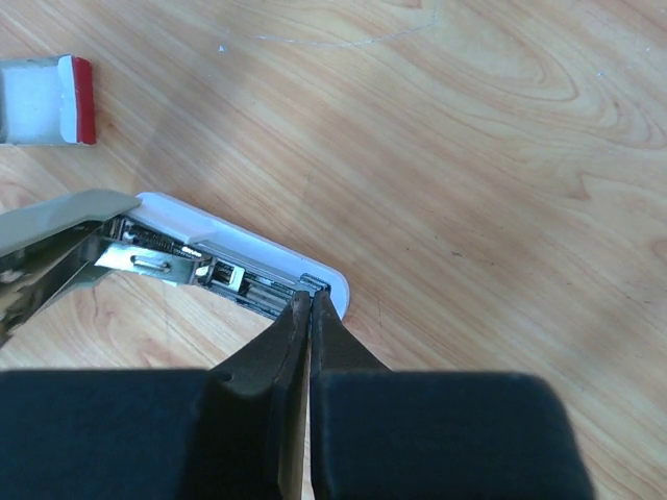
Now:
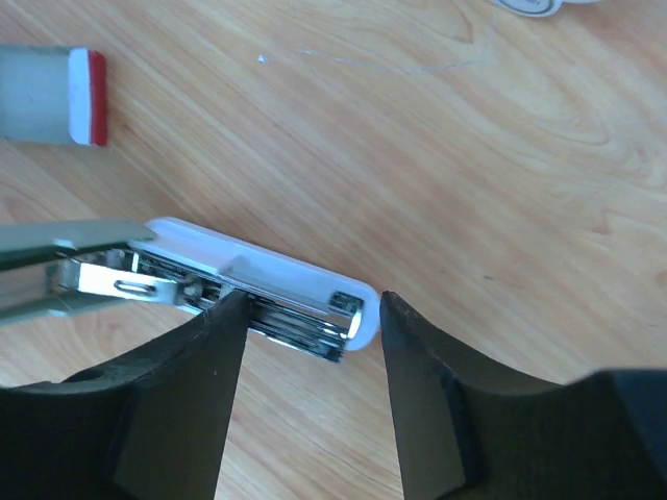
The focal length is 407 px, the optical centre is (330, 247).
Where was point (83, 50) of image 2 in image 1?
[68, 57]
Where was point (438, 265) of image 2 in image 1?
[403, 242]
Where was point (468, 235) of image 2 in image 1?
[432, 209]
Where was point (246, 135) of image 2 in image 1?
[212, 124]
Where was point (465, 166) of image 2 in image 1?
[423, 136]
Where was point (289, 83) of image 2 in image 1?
[247, 69]
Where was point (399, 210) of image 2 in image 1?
[359, 187]
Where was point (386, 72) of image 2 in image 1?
[337, 47]
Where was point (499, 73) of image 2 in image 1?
[451, 35]
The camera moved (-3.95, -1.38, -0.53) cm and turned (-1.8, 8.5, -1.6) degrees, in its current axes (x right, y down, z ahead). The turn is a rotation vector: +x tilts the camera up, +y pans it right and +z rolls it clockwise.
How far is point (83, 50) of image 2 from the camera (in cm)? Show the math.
Same point in image 1: (68, 57)
Lens distortion: small
Without the rotation = (68, 57) rotated by (1.8, -8.5, 1.6) degrees = (-26, 8)
Shift in x = -26 − 83 = -109 px
Pixels from centre = -26 − 330 = -356 px
Depth = (focal length × move right − pixels from centre × move ahead) / shift = (407 × (-3.95) − (-356) × (-0.53)) / (-109) = (-1607.65 − 188.68) / (-109) = -1796.33 / (-109) = 16.5 cm
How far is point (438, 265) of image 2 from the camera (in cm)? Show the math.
Same point in image 1: (403, 242)
Lens distortion: small
Without the rotation = (403, 242) rotated by (1.8, -8.5, 1.6) degrees = (342, 231)
Shift in x = 342 − 438 = -96 px
Pixels from centre = 342 − 330 = 12 px
Depth = (focal length × move right − pixels from centre × move ahead) / shift = (407 × (-3.95) − 12 × (-0.53)) / (-96) = (-1607.65 − (-6.36)) / (-96) = -1601.29 / (-96) = 16.7 cm
